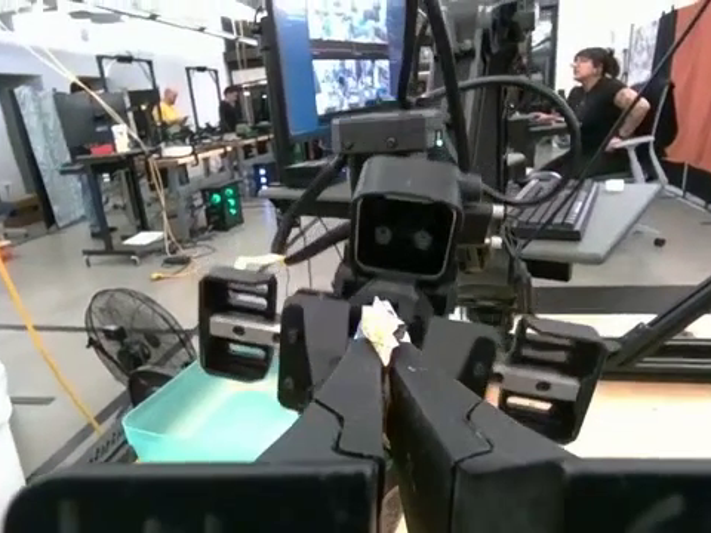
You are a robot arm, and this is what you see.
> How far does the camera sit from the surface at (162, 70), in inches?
201.9 inches
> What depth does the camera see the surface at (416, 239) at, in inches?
8.5 inches
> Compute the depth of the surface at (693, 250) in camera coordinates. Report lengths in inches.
129.4 inches
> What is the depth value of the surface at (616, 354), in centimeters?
56.2 centimeters
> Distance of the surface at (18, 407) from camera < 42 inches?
no
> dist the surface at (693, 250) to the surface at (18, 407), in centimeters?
407.7 centimeters
